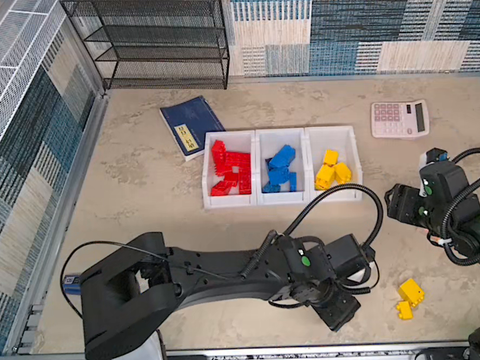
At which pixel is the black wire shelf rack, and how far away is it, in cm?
(144, 26), 111.4 cm
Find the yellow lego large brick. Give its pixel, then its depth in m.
(414, 294), 0.815 m
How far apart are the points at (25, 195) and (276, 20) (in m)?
0.734
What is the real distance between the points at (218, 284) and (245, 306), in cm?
39.2
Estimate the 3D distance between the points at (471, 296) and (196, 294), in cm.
63.1
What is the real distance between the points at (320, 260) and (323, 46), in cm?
69.6
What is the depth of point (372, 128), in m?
1.105
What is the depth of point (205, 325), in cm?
81.3
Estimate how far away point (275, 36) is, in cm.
115.4
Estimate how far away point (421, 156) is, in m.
0.790
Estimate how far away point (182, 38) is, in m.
1.154
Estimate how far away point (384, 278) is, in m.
0.863
